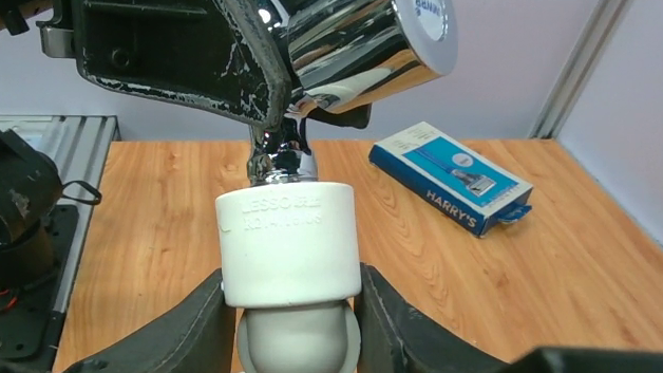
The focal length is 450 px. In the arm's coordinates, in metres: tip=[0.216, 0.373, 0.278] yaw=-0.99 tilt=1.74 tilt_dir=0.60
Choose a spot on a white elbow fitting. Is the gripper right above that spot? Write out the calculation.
White elbow fitting: pixel (287, 250)
Where the gripper would land: (275, 279)
Gap right in the image ≈ 0.001 m
Gap up in the image ≈ -0.022 m (measured in the arm's xy plane; from this camera angle, the point appears above the landing spot)
Image right, in the arm's axes = (cos(yaw), sin(yaw)) = (cos(-0.99), sin(-0.99)) = (0.549, -0.836)
Image up, in the arm's axes = (-sin(yaw), cos(yaw)) = (0.836, 0.549)
Move = gap right × image right + gap up × image up = 0.001 × (0.549, -0.836) + (-0.022) × (0.836, 0.549) = (-0.018, -0.013) m
New position = tip + move = (0.216, 0.373) + (-0.018, -0.013) = (0.198, 0.360) m
Length of the move = √((-0.018)² + (-0.013)²) = 0.022 m
Lined up (within 0.02 m)? 0.022 ≥ 0.02, so no
